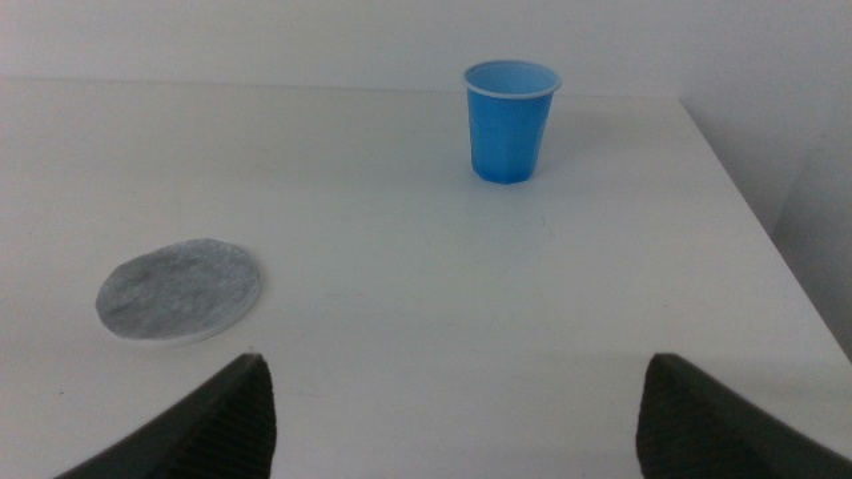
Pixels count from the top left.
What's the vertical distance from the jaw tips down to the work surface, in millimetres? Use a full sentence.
The fingertips are 136 mm off the work surface.

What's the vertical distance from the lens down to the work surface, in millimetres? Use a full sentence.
The camera is 230 mm above the work surface.

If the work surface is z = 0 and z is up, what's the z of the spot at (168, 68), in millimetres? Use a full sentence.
Relative to the work surface, the height of the spot at (168, 68) is 20 mm.

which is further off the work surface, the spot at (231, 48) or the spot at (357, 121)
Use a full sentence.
Of the spot at (231, 48) and the spot at (357, 121), the spot at (231, 48) is higher.

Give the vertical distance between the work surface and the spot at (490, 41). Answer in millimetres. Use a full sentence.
The spot at (490, 41) is 54 mm above the work surface.

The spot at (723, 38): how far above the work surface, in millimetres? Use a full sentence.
The spot at (723, 38) is 61 mm above the work surface.

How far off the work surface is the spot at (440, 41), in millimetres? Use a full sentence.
The spot at (440, 41) is 53 mm above the work surface.

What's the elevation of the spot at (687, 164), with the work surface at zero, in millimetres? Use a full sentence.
The spot at (687, 164) is 0 mm above the work surface.

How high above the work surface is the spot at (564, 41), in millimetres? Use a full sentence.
The spot at (564, 41) is 55 mm above the work surface.

